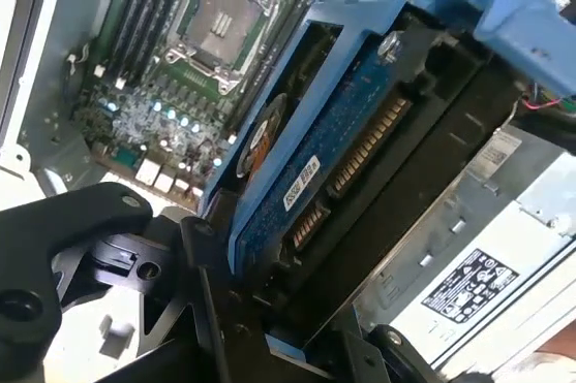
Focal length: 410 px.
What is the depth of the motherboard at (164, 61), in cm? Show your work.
Real size ≈ 14.7 cm
Edge pixels: (102, 28), (245, 105)
Size in pixels = √((245 − 102)² + (105 − 28)²) = 162 px
Distance = focal length × real size ÷ size in pixels = 410 × 14.7 ÷ 162 = 37.2 cm
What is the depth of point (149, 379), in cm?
7.3
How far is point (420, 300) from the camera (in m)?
0.34
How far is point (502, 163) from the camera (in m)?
0.33
